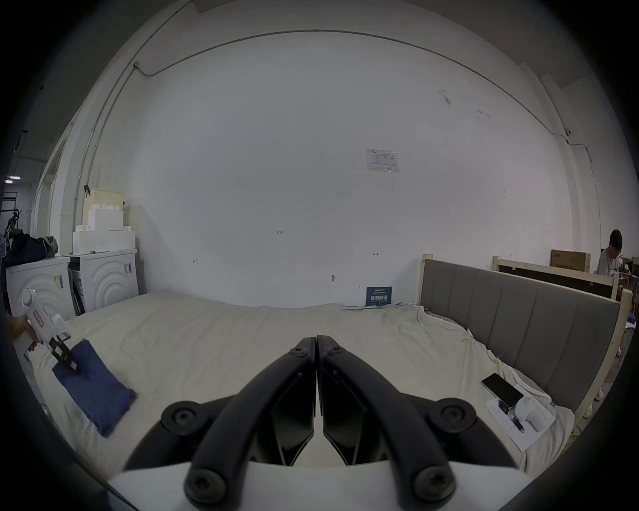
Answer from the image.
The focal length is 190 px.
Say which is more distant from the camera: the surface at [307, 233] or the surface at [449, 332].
The surface at [307, 233].
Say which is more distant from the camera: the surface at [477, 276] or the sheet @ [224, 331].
The sheet @ [224, 331].
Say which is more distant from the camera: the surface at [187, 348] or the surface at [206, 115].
The surface at [206, 115].
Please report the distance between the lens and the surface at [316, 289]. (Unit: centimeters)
About 119.1 cm.
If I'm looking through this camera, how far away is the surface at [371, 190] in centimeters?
About 115.1 cm.
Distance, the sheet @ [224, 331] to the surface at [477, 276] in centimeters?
About 111.0 cm.
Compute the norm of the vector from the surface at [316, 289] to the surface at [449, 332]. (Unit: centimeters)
About 80.3 cm.
